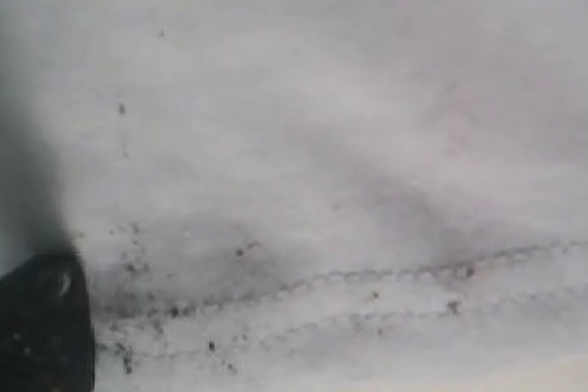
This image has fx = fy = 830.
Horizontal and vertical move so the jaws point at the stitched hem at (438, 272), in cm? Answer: 0.1 cm right and 0.6 cm up.
